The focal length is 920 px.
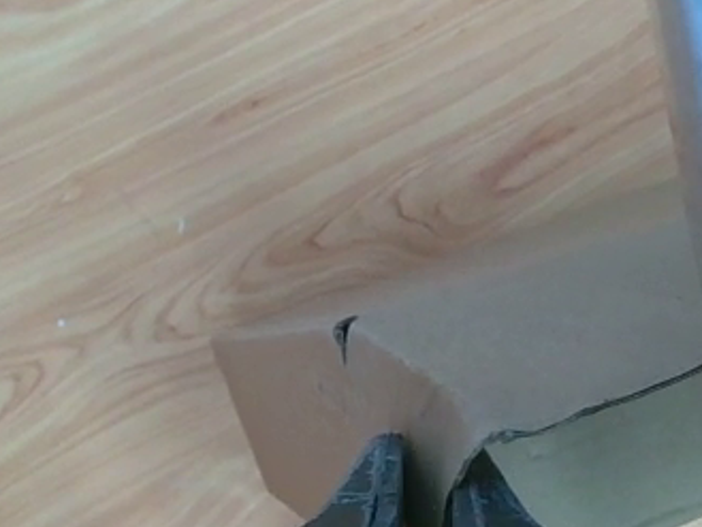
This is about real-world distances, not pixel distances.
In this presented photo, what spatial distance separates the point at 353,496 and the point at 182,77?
0.337 meters

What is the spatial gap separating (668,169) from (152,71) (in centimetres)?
23.6

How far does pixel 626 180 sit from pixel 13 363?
0.278 metres

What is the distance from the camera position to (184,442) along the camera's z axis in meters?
0.389

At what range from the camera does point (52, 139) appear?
0.416 metres

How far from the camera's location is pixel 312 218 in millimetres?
411

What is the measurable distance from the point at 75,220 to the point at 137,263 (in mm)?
32

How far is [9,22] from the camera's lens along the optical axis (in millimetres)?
426

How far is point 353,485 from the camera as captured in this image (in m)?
0.117

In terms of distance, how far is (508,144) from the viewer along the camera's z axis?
0.420m

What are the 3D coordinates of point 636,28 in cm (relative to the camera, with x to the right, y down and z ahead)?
(13.5, -11.0, 43.3)

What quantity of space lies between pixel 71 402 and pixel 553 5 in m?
0.279

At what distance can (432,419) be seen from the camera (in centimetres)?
13.8

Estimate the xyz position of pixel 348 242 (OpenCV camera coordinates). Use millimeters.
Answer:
(0, -9, 408)

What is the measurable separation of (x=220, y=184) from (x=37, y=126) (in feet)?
0.269

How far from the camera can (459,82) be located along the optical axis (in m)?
0.426

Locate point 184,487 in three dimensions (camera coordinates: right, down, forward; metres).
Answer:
(-0.069, 0.094, 0.385)

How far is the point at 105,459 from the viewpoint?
1.268 feet
